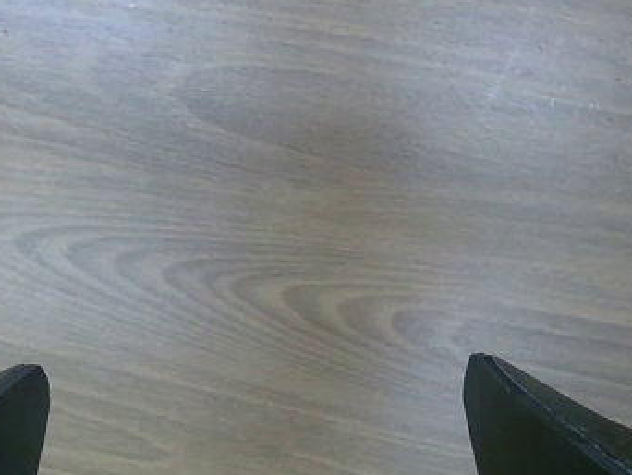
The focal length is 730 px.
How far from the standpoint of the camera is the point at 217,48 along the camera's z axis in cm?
26.3

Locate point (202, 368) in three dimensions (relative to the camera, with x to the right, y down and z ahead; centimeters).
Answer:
(-4.5, 5.2, 28.3)

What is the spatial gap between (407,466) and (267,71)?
6.27 inches

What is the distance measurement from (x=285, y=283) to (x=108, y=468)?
0.11 m

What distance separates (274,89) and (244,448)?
0.14 meters

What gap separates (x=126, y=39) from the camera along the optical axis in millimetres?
265

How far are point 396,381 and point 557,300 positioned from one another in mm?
66

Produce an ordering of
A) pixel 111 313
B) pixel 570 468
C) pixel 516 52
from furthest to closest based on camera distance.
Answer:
pixel 111 313
pixel 516 52
pixel 570 468

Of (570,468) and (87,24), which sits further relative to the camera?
(87,24)

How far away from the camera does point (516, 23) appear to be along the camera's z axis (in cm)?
25.4

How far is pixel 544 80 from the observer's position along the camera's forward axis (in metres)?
0.26

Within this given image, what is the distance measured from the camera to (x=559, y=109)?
0.26 meters

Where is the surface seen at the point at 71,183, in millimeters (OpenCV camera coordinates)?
(-93, -20, 276)

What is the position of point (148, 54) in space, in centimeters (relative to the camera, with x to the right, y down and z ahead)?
(-6.1, -6.6, 26.6)

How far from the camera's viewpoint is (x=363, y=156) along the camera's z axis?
0.27 metres

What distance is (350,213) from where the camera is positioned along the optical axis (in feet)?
0.88

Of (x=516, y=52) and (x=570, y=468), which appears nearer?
(x=570, y=468)

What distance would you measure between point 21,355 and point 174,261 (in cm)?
7.7

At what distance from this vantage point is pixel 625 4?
0.823 feet

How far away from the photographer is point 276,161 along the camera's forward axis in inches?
10.56

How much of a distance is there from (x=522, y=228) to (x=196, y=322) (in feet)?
0.41

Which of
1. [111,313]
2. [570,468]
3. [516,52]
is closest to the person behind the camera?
[570,468]

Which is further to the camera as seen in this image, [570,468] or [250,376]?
[250,376]
